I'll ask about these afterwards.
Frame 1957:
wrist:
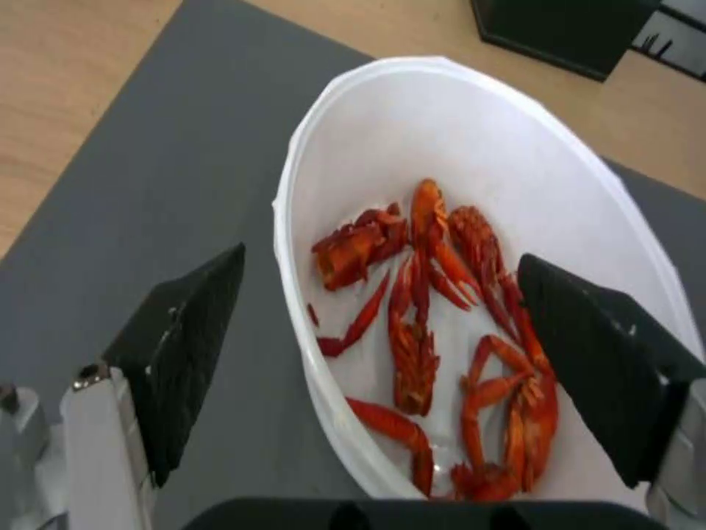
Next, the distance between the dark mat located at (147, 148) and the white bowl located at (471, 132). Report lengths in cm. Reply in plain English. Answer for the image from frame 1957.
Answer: Straight-line distance, the dark mat located at (147, 148) to the white bowl located at (471, 132): 26.0 cm.
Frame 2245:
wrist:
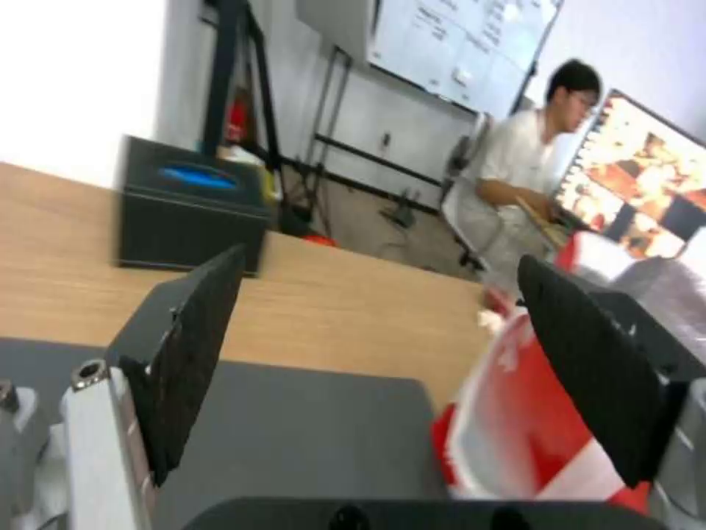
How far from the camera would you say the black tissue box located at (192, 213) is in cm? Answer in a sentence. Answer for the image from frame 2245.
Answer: Along the camera's viewing axis, the black tissue box located at (192, 213) is 49.2 cm out.
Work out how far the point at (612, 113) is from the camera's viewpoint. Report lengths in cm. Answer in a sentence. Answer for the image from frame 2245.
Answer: The point at (612, 113) sits 130.9 cm from the camera.
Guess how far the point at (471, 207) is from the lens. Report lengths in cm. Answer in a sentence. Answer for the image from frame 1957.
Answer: The point at (471, 207) sits 30.1 cm from the camera.
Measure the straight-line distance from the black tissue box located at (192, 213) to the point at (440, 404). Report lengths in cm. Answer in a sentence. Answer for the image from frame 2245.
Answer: Measured in 3D, the distance from the black tissue box located at (192, 213) to the point at (440, 404) is 43.2 cm.
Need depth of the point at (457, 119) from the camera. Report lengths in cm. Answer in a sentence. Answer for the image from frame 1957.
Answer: The point at (457, 119) sits 27.7 cm from the camera.
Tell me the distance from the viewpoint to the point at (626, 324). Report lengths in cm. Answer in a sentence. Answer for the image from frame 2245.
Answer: The distance between the camera and the point at (626, 324) comes out to 8.6 cm.
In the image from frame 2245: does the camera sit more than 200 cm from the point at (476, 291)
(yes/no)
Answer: No.
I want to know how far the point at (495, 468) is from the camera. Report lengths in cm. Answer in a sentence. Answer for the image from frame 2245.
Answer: The camera depth at the point at (495, 468) is 32.7 cm.
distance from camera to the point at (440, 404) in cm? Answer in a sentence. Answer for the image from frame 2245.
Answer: Along the camera's viewing axis, the point at (440, 404) is 56.9 cm out.
